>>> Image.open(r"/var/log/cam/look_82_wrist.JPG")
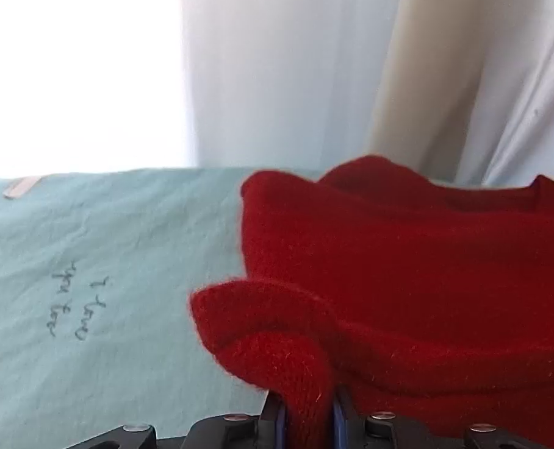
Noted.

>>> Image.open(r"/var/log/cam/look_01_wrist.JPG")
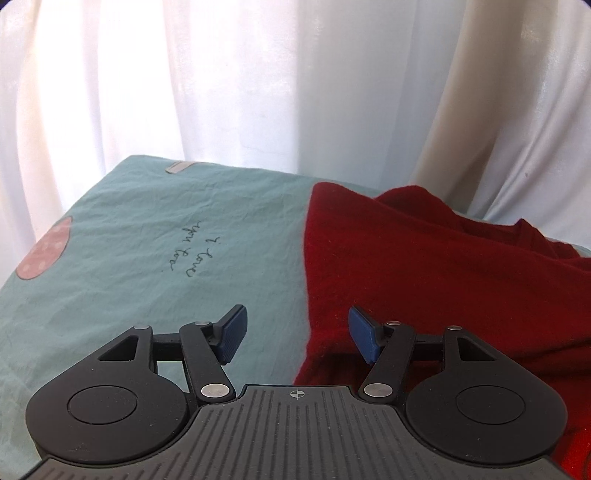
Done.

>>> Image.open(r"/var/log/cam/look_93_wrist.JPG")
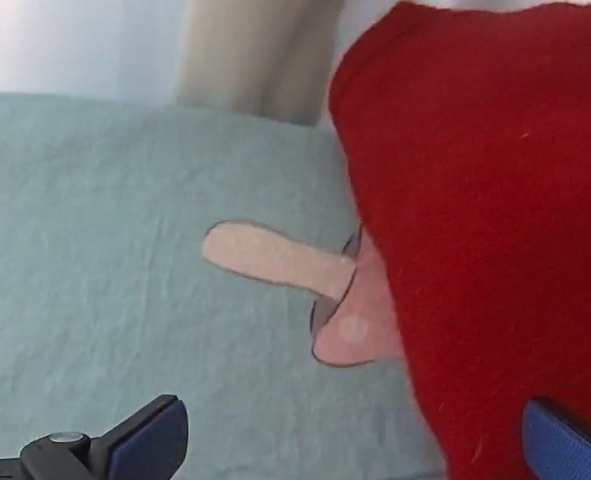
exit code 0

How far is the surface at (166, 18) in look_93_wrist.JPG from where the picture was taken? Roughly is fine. 40 centimetres
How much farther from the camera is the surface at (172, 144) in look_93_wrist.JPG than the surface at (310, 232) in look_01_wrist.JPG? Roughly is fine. 10 centimetres
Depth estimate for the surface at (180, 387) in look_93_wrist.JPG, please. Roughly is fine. 26 centimetres
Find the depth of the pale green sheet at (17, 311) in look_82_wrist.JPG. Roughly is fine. 31 centimetres
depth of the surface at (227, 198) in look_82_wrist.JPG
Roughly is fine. 41 centimetres
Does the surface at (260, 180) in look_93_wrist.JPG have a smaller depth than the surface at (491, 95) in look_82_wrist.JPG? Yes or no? yes
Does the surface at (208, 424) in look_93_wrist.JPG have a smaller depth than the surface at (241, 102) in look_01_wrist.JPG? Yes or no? yes
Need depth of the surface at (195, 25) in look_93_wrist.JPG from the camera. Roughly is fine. 38 centimetres
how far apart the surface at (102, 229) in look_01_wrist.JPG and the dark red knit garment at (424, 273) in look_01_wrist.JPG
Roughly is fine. 39 centimetres
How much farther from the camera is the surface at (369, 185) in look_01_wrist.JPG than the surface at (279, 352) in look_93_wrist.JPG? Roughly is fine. 14 centimetres
